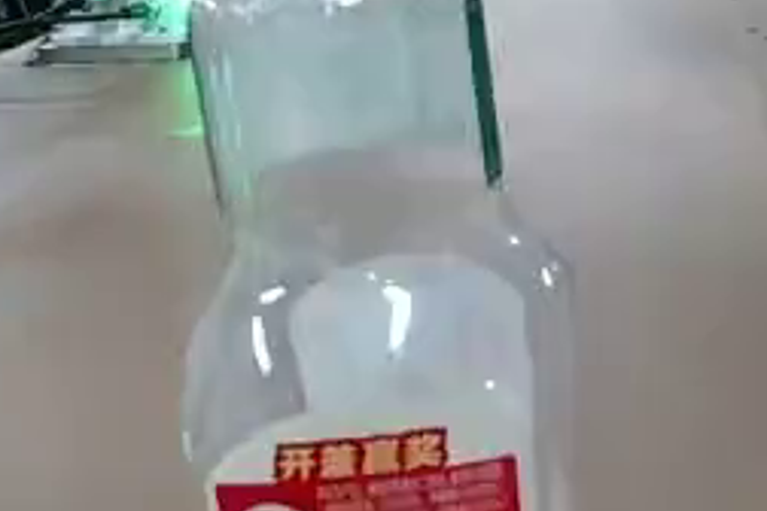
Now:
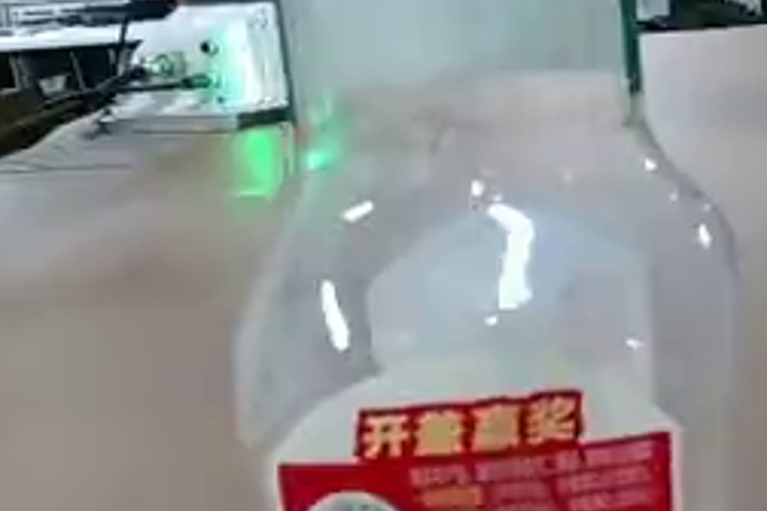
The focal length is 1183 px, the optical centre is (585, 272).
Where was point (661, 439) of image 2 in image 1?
[510, 461]
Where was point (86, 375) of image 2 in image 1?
[41, 325]
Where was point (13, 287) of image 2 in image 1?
out of view
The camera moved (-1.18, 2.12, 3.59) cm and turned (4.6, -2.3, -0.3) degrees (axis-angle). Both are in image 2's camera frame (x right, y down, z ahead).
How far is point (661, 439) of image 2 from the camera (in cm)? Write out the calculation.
In image 1: (510, 461)
Lens distortion: small
Corrected for the turn = (510, 461) rotated by (-4.6, 2.3, 0.3) degrees = (556, 559)
Shift in y = 559 - 439 = 120 px
Pixels from centre = 559 - 272 = 287 px
Depth = (focal length * move down - pixels from centre * move ahead) / shift = (1183 * 2.12 - 287 * 3.59) / 120 = (2507.96 - 1030.33) / 120 = 1477.63 / 120 = 12.3 cm
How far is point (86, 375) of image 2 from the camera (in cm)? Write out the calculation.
In image 1: (41, 325)
Lens distortion: small
Corrected for the turn = (41, 325) rotated by (-4.6, 2.3, 0.3) degrees = (94, 416)
Shift in y = 416 - 375 = 41 px
Pixels from centre = 416 - 272 = 144 px
Depth = (focal length * move down - pixels from centre * move ahead) / shift = (1183 * 2.12 - 144 * 3.59) / 41 = (2507.96 - 516.96) / 41 = 1991 / 41 = 48.6 cm
